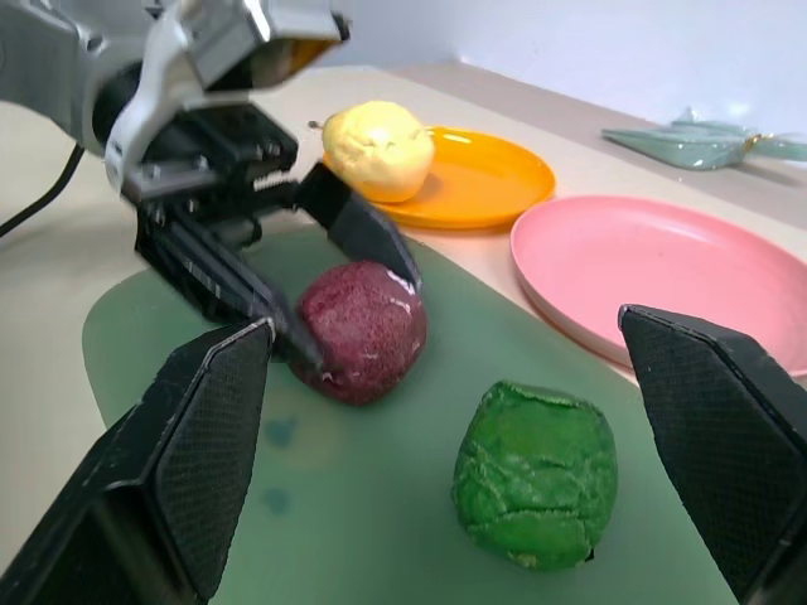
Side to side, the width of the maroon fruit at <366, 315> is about 5.3 centimeters.
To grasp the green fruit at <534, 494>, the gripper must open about 5.0 centimeters.
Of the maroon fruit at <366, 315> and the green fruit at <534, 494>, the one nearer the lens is the green fruit.
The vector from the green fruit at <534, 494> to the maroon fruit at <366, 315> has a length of 8.9 centimeters.
